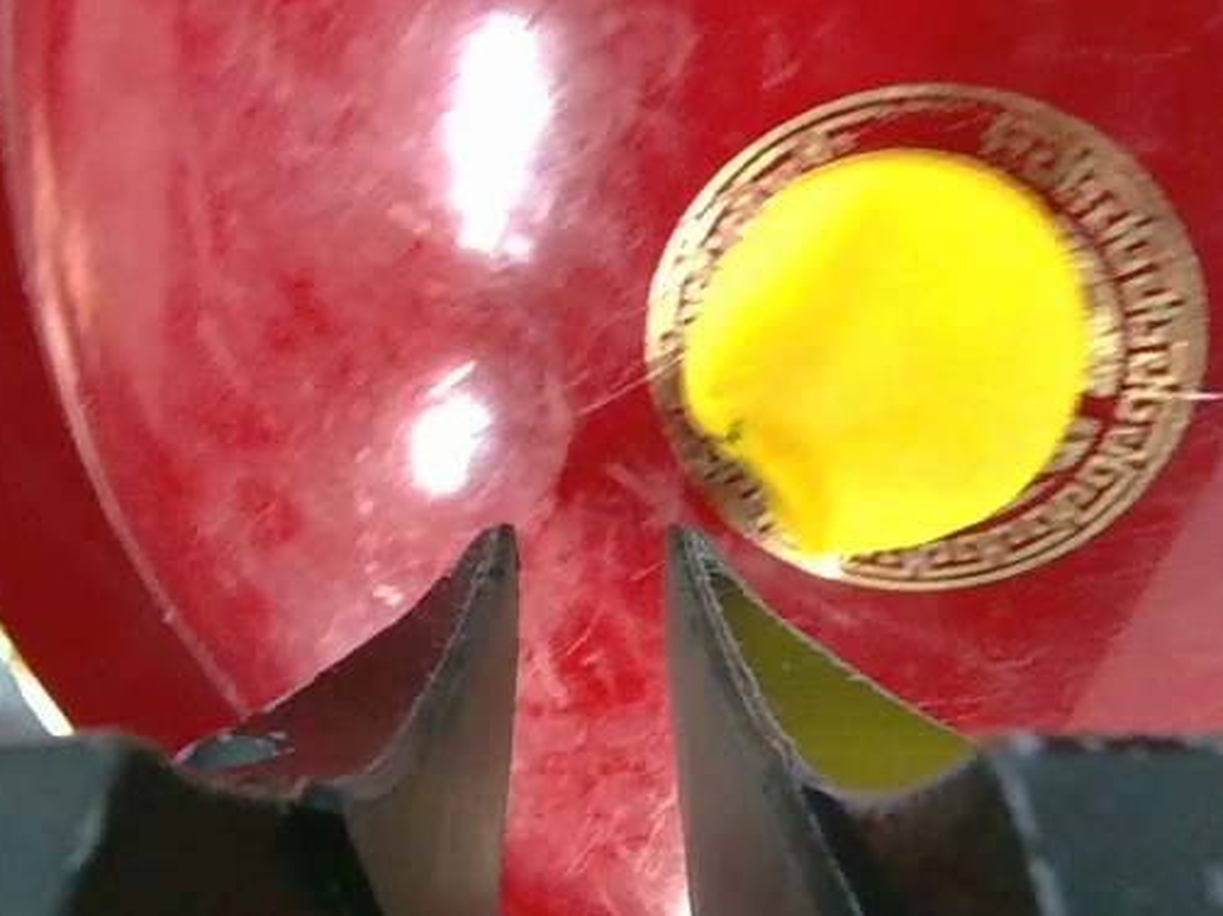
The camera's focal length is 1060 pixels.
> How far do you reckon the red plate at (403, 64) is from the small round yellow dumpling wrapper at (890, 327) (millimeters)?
~74 mm.
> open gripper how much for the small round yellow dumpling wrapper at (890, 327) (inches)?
~2.0 in.
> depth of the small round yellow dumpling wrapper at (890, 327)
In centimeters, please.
~13.3 cm.
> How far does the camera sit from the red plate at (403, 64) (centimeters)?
~14.3 cm.
